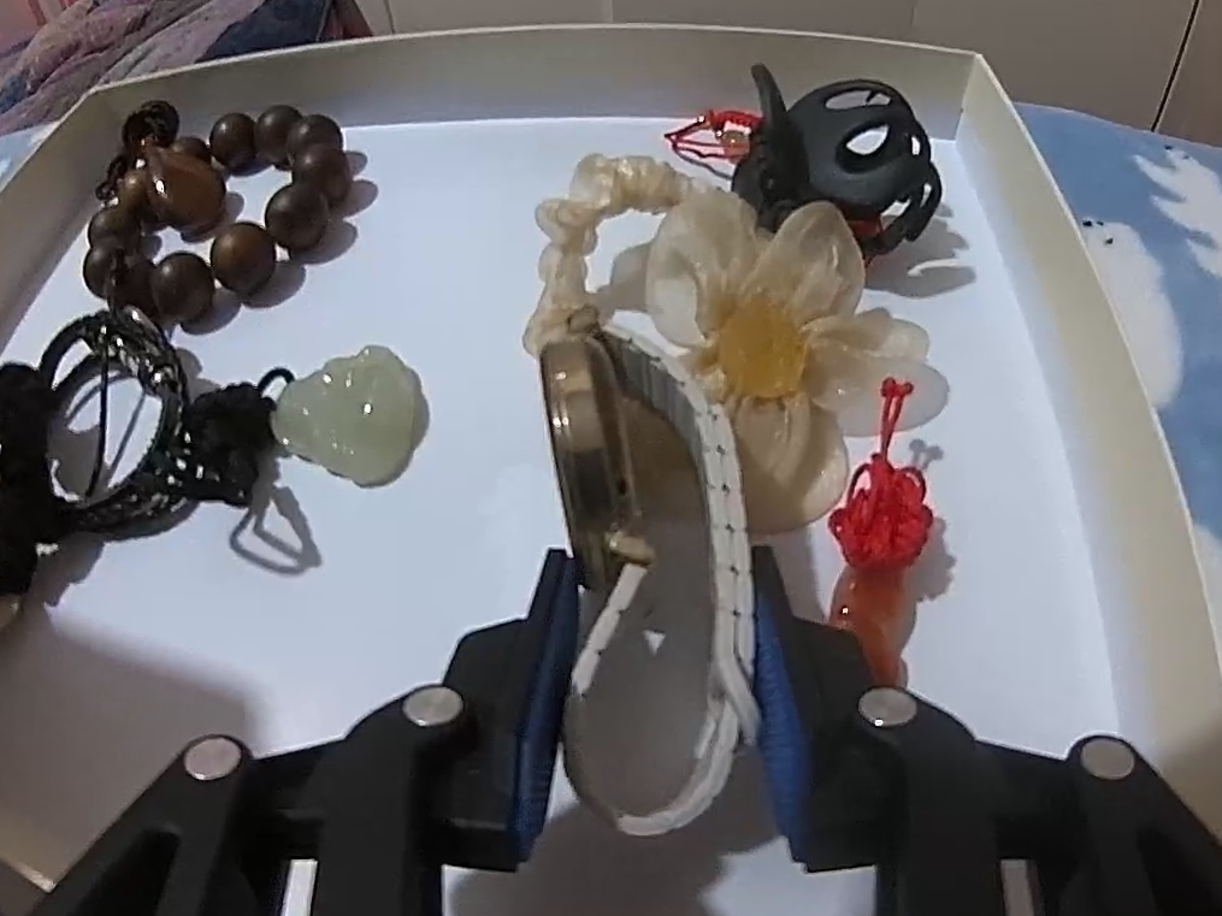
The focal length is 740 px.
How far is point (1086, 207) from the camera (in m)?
0.206
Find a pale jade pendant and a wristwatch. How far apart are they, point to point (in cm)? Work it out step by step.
Pale jade pendant: at (350, 417), depth ≈ 15.0 cm
Wristwatch: at (659, 716), depth ≈ 12.0 cm
Difference across the image ≈ 8.3 cm
Depth difference = 15.0 - 12.0 = 3.0 cm
Total distance = sqrt(difference across the image^2 + depth difference^2) = sqrt(8.3^2 + 3.0^2) = 8.8 cm
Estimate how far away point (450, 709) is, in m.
0.075
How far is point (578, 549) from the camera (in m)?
0.108
